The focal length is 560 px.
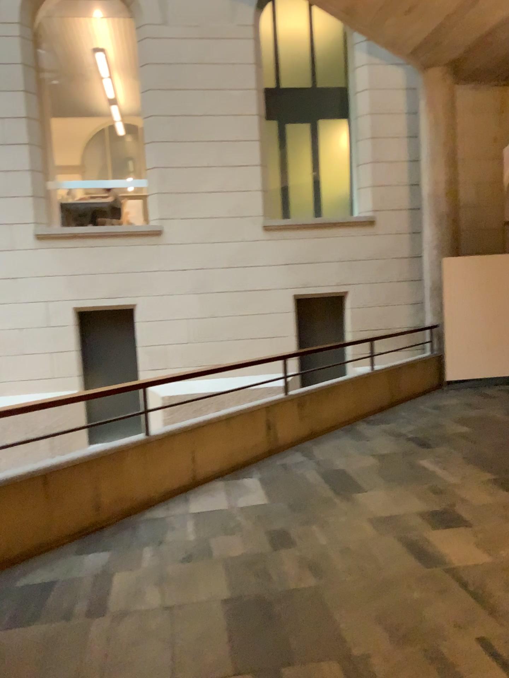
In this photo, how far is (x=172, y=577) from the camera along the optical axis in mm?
3164

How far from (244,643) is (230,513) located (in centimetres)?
154

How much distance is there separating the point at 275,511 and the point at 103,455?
1.31m

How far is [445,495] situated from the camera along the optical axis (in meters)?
4.11

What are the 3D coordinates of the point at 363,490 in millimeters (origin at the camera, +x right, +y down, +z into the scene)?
(831, 1182, 4332)

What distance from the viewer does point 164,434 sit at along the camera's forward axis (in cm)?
457

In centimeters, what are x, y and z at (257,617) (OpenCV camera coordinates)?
(1, 136, 272)

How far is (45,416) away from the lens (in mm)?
3775

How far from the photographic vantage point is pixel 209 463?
4.86m

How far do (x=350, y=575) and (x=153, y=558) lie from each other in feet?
3.89

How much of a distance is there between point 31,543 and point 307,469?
2322 mm

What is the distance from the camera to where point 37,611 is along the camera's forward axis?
2.89 meters

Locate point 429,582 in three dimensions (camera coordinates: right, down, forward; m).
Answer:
(0.91, 1.29, 2.94)

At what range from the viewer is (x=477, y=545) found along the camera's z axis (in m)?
3.32

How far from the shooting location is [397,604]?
9.06 ft

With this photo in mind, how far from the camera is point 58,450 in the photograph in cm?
391
